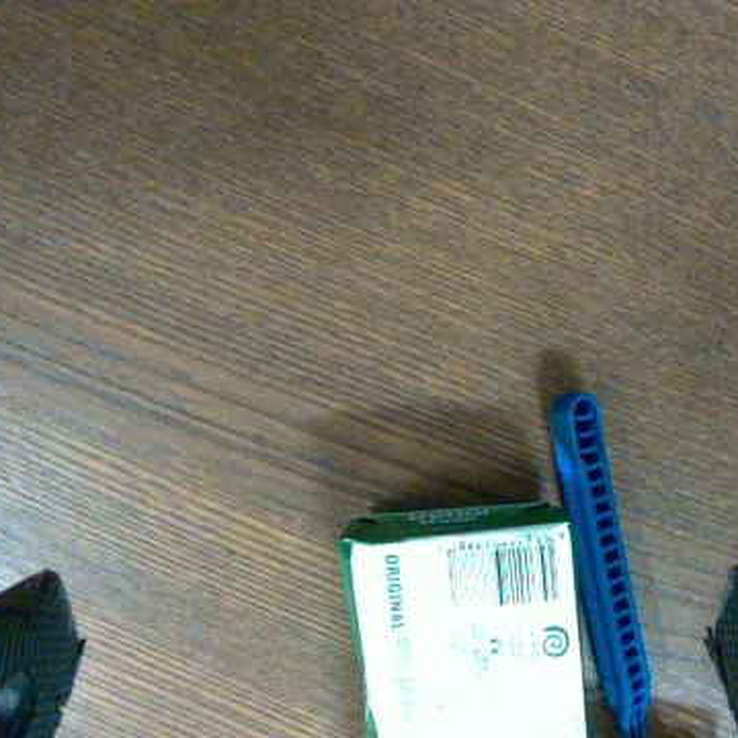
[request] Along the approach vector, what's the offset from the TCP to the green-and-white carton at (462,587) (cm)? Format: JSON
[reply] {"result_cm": 4.6}
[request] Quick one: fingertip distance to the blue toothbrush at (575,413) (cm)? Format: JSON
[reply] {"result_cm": 9.4}
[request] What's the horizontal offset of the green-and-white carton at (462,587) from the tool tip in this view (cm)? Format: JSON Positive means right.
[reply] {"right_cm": 1.5}
